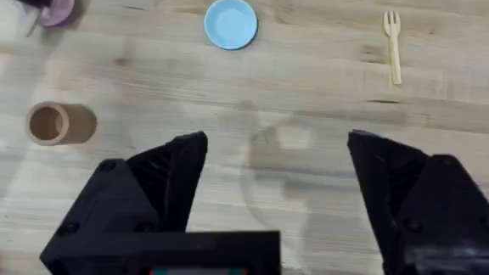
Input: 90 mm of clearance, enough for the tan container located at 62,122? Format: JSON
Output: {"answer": true}
